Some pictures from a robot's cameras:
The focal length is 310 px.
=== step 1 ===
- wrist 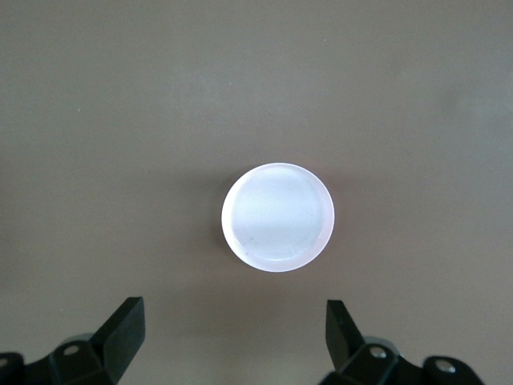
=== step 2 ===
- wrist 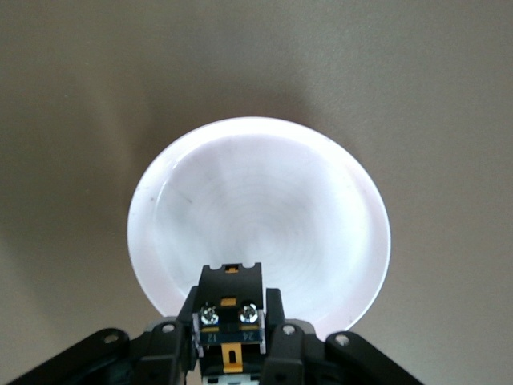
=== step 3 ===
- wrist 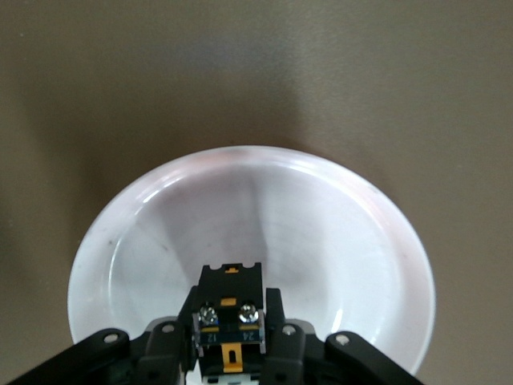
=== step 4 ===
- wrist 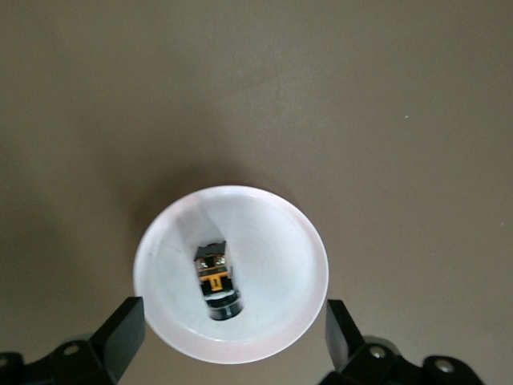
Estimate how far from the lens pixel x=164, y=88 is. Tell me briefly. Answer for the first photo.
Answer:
Depth: 0.476 m.
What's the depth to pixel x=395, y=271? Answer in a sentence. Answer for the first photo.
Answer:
That's 0.548 m.
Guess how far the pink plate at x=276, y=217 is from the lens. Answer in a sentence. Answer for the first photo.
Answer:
It's about 0.520 m away.
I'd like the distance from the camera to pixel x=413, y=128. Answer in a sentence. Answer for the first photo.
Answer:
The camera is 0.499 m from pixel x=413, y=128.
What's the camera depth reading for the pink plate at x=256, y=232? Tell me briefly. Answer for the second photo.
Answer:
Depth: 0.228 m.
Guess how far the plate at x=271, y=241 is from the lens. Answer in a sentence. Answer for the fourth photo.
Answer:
It's 0.303 m away.
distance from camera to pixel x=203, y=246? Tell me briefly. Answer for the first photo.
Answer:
Estimated at 0.529 m.
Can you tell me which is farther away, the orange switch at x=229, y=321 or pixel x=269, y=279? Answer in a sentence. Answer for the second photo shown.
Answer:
It's pixel x=269, y=279.
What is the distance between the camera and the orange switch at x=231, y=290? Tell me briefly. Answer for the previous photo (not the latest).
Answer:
Roughly 0.126 m from the viewpoint.
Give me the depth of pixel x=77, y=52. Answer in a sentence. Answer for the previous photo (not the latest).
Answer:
It's 0.136 m away.
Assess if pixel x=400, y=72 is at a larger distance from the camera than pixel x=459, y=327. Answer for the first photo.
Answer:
no
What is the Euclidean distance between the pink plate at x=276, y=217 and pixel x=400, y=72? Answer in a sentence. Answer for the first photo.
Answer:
That's roughly 0.301 m.
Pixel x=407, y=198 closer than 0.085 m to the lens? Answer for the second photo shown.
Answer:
no
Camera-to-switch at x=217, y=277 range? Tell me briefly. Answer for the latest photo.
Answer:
Approximately 0.277 m.
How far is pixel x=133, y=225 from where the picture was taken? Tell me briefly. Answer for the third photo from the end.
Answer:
Somewhere near 0.226 m.
